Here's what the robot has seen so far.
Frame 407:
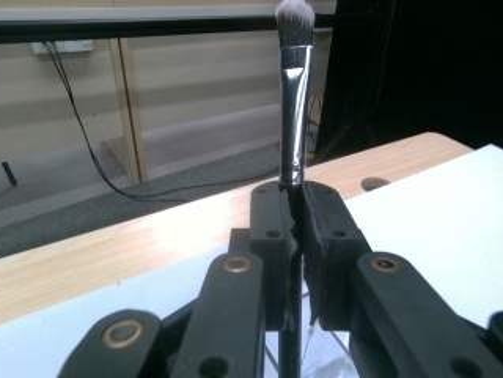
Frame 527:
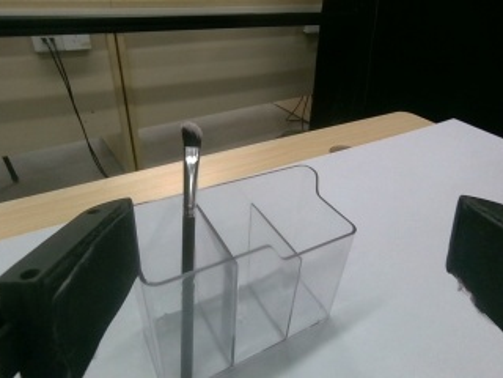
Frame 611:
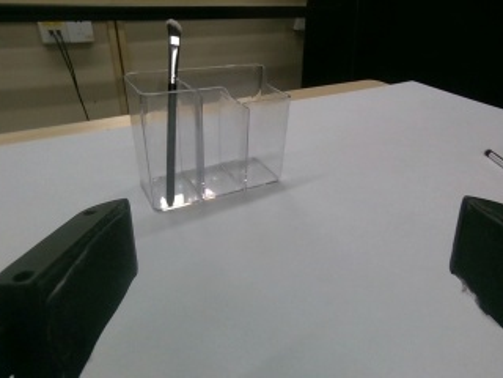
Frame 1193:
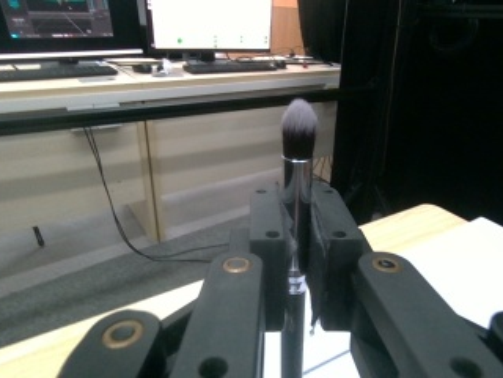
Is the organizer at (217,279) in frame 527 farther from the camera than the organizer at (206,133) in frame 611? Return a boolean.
False
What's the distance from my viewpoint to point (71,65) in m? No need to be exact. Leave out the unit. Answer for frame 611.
1.32
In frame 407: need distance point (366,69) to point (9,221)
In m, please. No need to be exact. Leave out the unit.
1.51
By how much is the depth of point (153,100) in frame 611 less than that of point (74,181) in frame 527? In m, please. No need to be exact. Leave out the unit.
1.30
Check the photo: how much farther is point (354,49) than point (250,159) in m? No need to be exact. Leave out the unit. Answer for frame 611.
1.21
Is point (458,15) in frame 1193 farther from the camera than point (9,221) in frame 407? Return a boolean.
False
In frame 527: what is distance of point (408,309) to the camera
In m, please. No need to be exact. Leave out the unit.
0.26
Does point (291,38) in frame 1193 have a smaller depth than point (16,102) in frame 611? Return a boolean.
False
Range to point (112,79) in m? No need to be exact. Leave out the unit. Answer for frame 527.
1.33
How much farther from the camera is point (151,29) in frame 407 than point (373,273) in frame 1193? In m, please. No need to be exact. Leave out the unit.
0.80
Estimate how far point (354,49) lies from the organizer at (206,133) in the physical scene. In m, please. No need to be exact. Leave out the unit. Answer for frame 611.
1.46
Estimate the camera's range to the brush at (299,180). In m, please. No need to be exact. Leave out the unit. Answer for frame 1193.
0.09
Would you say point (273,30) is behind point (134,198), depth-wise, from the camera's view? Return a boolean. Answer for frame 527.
True
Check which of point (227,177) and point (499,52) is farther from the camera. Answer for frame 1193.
point (227,177)
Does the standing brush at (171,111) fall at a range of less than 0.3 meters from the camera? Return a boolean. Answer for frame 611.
True
